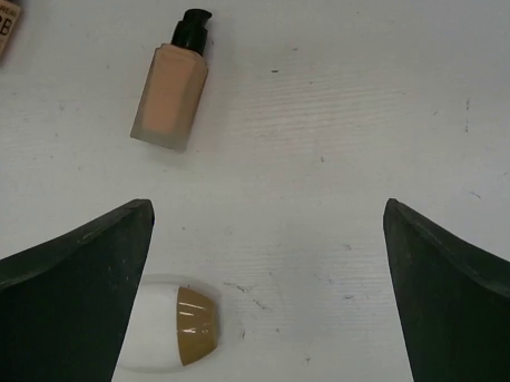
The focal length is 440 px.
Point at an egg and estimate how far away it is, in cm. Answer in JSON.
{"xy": [170, 324], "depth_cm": 30.4}
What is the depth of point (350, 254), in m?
0.319
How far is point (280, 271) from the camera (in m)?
0.322
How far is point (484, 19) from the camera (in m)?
0.314
